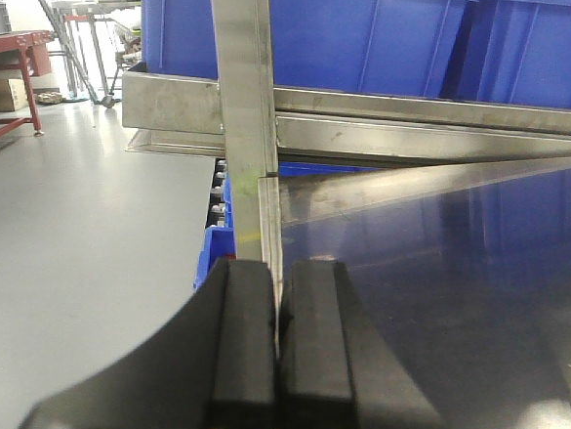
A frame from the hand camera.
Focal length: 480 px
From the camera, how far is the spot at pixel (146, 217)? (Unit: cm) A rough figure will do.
211 cm
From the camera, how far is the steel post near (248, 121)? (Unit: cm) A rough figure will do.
55 cm
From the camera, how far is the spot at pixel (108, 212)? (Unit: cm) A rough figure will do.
217 cm
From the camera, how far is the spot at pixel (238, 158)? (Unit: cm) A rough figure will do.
57 cm
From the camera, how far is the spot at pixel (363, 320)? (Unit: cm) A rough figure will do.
10 cm
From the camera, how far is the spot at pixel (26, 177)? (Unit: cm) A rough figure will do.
264 cm
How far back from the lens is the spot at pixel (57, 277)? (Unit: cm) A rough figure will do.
169 cm
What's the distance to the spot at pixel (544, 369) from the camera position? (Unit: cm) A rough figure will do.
28 cm
